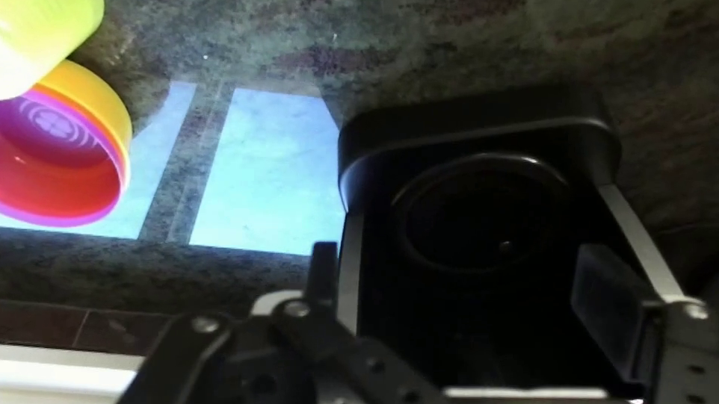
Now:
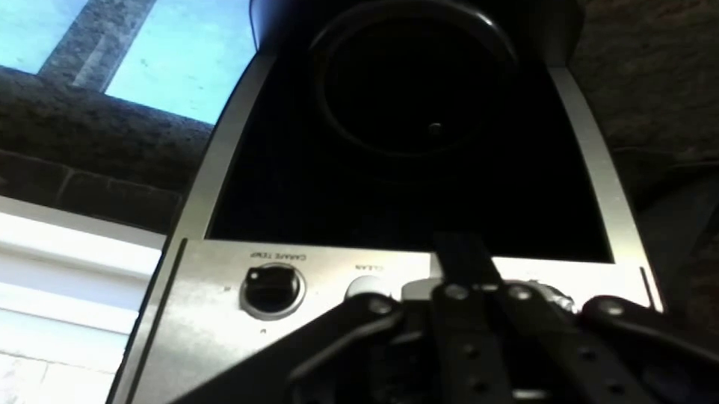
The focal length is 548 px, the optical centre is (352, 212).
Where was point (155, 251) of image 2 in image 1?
hidden
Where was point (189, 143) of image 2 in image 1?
[287, 282]
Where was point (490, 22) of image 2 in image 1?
[538, 162]
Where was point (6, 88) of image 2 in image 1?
[133, 264]
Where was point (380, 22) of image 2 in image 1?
[447, 177]
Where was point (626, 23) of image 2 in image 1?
[657, 133]
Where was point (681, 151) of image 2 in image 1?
out of view
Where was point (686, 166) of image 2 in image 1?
out of view
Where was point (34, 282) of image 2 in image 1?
out of view
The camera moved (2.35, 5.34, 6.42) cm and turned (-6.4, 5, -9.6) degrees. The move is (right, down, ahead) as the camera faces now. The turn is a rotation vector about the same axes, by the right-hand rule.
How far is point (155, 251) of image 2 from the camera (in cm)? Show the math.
Match in image 1: hidden, so can't triangulate
Depth ≈ 46.8 cm
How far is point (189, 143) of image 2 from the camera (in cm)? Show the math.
Match in image 1: (287, 282)
Lens distortion: small
Without the rotation = (287, 282) rotated by (6.4, -5, 9.6) degrees = (233, 205)
Disparity in y = 205 − 143 = 62 px
Pixels from centre = 205 − 212 = -7 px
Depth = (focal length × move down − pixels from centre × move ahead) ÷ disparity = (548 × 5.34 − (-7) × 6.42) ÷ 62 = (2926.32 − (-44.94)) ÷ 62 = 2971.26 ÷ 62 = 47.9 cm
